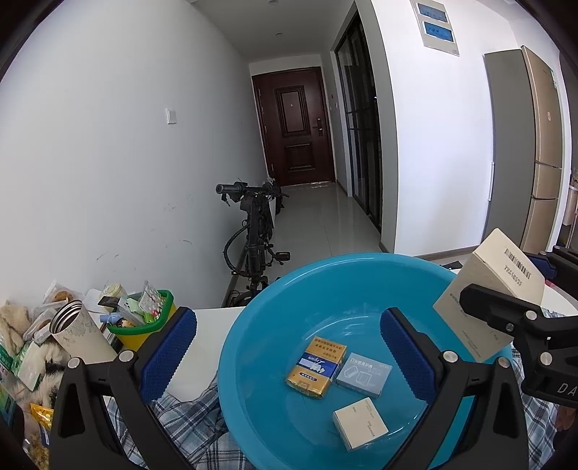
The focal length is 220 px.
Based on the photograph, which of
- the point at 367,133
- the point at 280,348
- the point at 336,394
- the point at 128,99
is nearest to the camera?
the point at 336,394

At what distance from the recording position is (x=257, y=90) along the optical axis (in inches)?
125.33

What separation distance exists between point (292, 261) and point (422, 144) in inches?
55.01

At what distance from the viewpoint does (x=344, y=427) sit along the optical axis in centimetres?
16.3

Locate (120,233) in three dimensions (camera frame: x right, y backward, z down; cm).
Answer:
(-58.8, -61.6, -4.1)

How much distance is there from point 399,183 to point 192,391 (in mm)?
1493

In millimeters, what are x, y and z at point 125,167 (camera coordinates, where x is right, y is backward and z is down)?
(-614, -634, -289)

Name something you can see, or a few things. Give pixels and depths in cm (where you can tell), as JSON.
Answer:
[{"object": "pale blue box", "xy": [364, 369], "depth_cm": 24.9}, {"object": "checked cloth", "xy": [188, 423], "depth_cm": 17.8}, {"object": "bicycle", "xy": [254, 231], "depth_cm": 101.4}, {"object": "patterned metal cup", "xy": [77, 333]}, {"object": "blue plastic basin", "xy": [274, 307], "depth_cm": 30.0}, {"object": "yellow packet", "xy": [316, 363], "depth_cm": 27.0}]

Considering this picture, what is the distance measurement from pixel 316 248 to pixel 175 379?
6.049 feet

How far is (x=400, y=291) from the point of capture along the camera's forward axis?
31.7cm

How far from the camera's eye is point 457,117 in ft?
3.29

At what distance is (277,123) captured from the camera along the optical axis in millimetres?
3486

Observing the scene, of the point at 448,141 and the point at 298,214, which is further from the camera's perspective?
the point at 298,214

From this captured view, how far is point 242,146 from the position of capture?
7.789ft

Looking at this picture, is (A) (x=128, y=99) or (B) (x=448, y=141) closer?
(A) (x=128, y=99)

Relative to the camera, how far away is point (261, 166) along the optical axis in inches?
131.20

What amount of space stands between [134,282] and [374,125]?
7.119ft

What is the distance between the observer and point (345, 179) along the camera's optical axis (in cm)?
327.2
